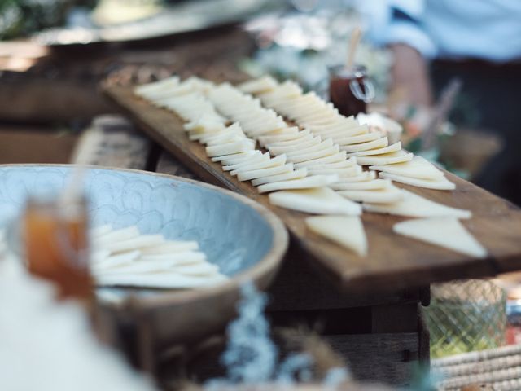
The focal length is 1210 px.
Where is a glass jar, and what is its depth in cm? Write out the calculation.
Pixel: (59, 245)
Edge pixels: (43, 199), (77, 299)
Apparent span = √((77 - 43)² + (299 - 199)²) = 106 px
True span ≈ 8.5 cm
Depth = focal length · true span / apparent span = 1210 · 8.5 / 106 = 97.0 cm
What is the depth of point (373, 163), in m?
1.431
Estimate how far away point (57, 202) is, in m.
0.972
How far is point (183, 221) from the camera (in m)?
1.297
